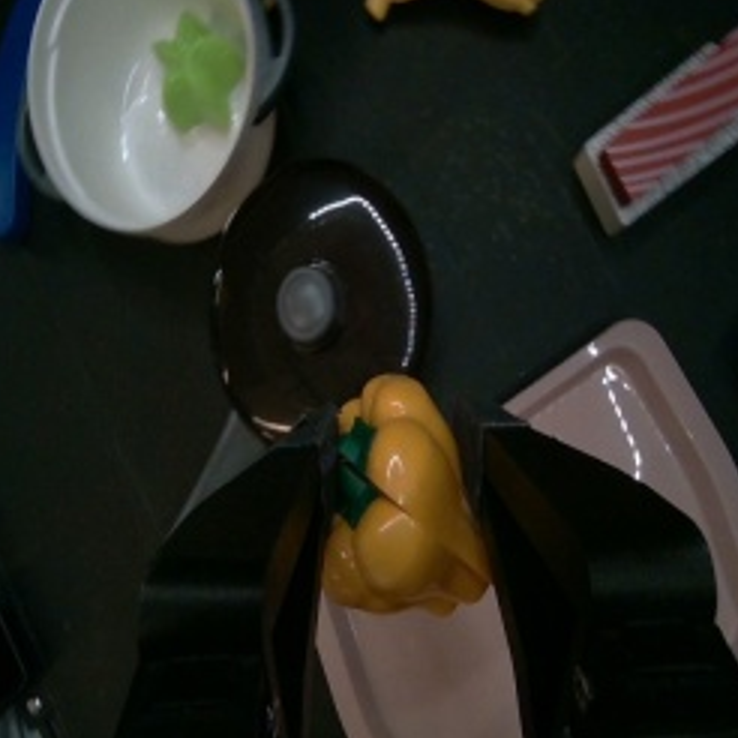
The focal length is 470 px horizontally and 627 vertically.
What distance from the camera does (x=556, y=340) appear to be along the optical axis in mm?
272

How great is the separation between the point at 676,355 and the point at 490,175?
13.2 cm

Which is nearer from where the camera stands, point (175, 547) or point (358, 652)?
point (175, 547)

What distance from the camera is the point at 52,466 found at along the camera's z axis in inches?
11.92

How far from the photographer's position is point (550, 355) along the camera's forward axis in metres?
0.27

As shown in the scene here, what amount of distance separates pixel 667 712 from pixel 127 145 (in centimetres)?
31.3

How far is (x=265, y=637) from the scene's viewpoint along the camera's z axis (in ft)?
0.23

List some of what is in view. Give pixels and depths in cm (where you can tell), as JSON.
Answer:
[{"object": "pink plate", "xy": [670, 448], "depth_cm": 25.9}, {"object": "black lidded pan", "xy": [319, 298]}]

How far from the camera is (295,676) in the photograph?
3.96 inches

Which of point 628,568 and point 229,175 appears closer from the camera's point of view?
point 628,568

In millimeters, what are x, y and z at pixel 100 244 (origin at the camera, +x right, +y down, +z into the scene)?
(-174, -60, 304)

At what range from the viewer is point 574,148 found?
0.27 meters

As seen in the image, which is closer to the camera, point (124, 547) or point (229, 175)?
point (229, 175)

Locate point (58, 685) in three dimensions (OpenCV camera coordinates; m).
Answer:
(-0.195, 0.149, 0.296)

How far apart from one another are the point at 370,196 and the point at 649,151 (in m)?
0.15

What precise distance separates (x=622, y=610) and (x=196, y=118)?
0.918 feet

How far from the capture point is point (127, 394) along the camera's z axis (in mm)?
298

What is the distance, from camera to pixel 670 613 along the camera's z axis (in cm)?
7.0
